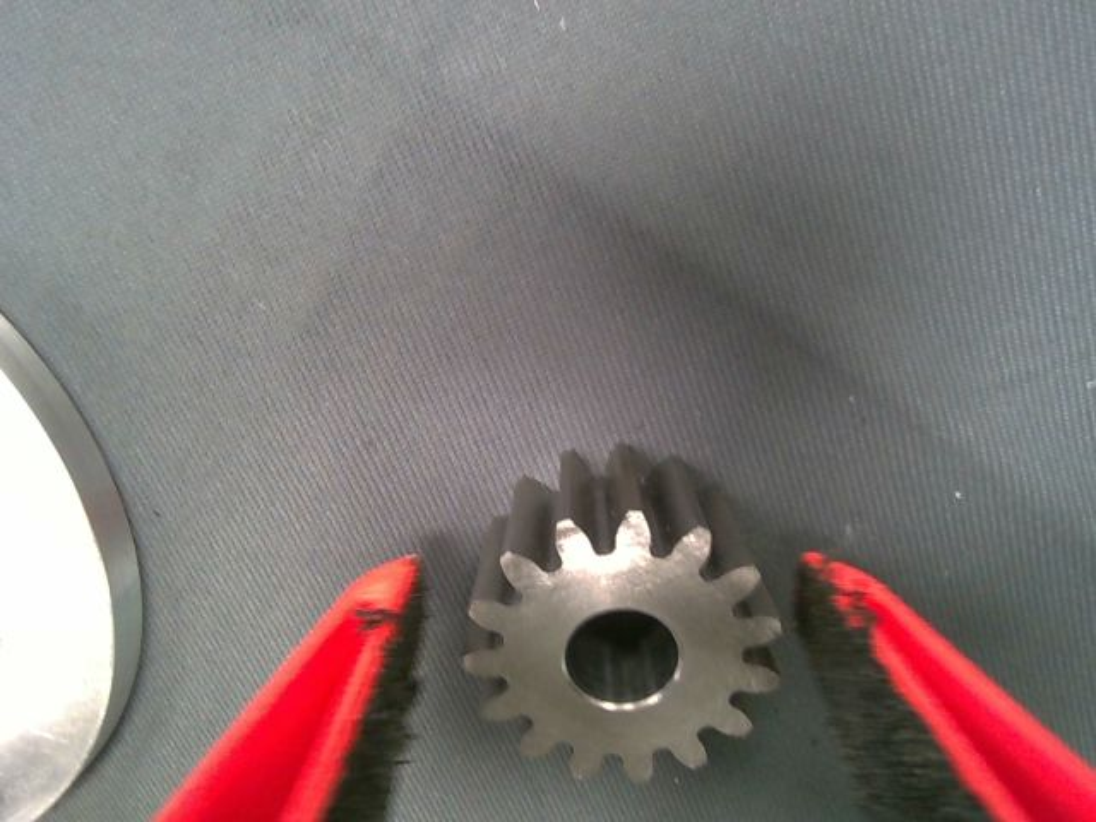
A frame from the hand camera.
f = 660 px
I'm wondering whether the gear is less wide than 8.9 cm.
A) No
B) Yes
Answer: B
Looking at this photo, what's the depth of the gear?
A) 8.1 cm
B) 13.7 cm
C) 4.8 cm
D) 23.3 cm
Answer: A
